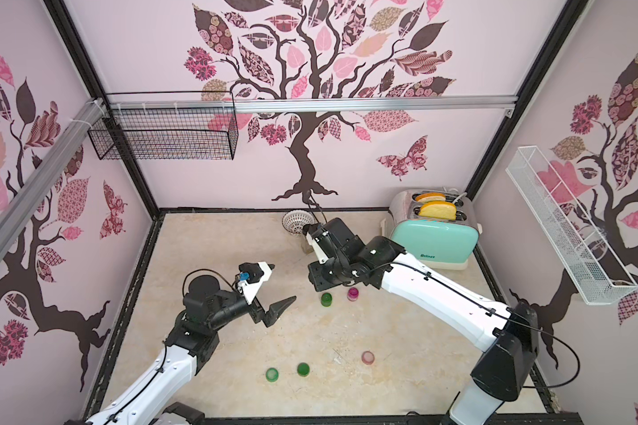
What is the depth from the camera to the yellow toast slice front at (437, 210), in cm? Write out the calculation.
True size ≈ 10.8 cm
Opposite edges: (418, 210), (456, 210)
Size in the image = 456 − 418 = 38 px
Focal length ≈ 320 px
Distance from the camera = focal length × true size / size in the image = 320 × 10.8 / 38 = 90.9 cm
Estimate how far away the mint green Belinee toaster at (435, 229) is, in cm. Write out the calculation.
True size ≈ 24.7 cm
Opposite edges: (391, 229), (479, 229)
Size in the image = 479 − 391 = 88 px
Distance from the camera = focal length × true size / size in the image = 320 × 24.7 / 88 = 89.8 cm
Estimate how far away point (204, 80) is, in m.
0.904
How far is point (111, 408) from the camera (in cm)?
45.4
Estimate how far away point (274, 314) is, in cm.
66.6
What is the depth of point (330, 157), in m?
1.112
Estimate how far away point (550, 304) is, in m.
0.862
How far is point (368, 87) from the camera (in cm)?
93.0
